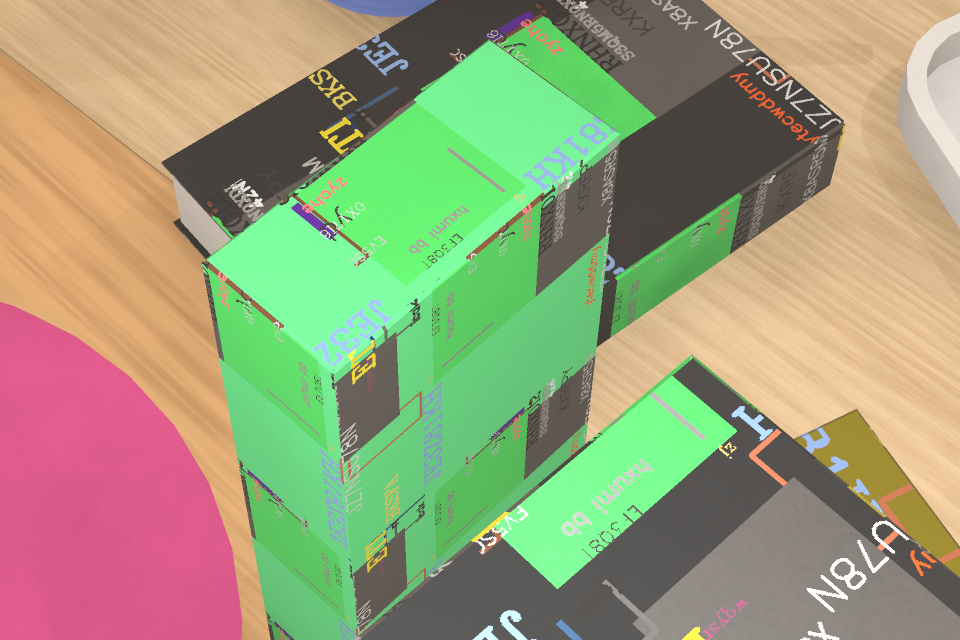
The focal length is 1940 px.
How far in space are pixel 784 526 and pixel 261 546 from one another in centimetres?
26.8

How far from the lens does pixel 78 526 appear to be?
545 mm

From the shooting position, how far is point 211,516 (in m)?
0.533

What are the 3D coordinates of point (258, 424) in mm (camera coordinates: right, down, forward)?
(-48, 23, 424)

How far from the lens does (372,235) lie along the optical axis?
38.9 cm

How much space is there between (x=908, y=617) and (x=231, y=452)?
1.201 feet

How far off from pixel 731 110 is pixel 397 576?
212mm

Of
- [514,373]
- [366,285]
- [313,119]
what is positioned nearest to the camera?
[366,285]

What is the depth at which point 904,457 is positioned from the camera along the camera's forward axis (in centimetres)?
57.1

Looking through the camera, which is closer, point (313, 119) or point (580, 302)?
point (580, 302)

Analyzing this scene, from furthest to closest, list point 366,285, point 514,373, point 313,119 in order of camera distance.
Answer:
point 313,119 > point 514,373 > point 366,285

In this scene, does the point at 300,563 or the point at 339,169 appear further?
the point at 300,563

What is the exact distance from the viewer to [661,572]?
0.229 m

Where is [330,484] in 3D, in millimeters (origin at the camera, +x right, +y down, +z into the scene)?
(-32, 35, 414)

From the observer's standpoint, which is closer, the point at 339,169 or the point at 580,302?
the point at 339,169

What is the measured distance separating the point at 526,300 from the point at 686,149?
0.614ft

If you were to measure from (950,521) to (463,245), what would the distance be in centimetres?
23.2

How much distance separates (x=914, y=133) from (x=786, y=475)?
1.355ft

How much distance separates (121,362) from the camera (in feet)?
1.927

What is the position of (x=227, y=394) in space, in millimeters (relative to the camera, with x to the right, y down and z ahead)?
(-56, 16, 426)

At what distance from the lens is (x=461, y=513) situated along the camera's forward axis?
1.550 feet

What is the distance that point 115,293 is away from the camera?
1.974ft

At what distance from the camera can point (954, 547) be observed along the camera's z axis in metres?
0.377
